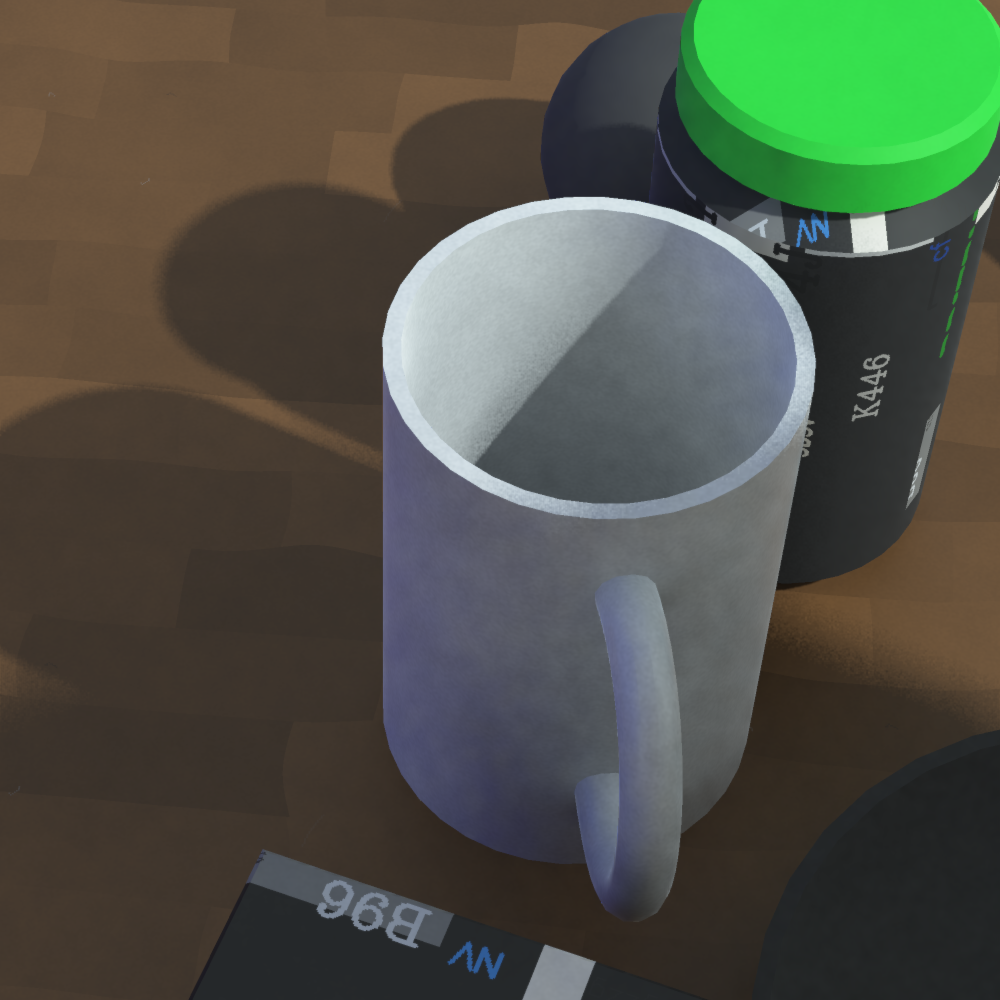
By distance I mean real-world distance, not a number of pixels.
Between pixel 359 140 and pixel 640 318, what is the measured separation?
0.507 feet

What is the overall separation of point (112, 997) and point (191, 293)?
168 millimetres

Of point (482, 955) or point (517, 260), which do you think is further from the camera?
point (517, 260)

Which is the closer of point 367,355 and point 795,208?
point 795,208

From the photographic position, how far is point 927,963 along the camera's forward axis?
0.463 metres

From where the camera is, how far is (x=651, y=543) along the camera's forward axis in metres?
0.409

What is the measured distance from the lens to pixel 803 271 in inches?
17.65

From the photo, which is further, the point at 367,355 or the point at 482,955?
the point at 367,355

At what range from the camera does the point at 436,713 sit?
1.514 feet

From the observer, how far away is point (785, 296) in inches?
17.05

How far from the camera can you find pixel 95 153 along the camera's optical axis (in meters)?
0.593

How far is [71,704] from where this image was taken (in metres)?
0.499

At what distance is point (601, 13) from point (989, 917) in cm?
25.5

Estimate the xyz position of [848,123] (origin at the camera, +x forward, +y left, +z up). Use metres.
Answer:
(0.435, -0.057, 0.062)

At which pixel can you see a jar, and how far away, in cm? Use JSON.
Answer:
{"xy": [847, 222], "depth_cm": 44.3}

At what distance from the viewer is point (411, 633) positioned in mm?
453

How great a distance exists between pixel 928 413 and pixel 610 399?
0.200 ft

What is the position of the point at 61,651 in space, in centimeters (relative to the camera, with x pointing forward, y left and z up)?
(50.7, 8.4, -2.9)
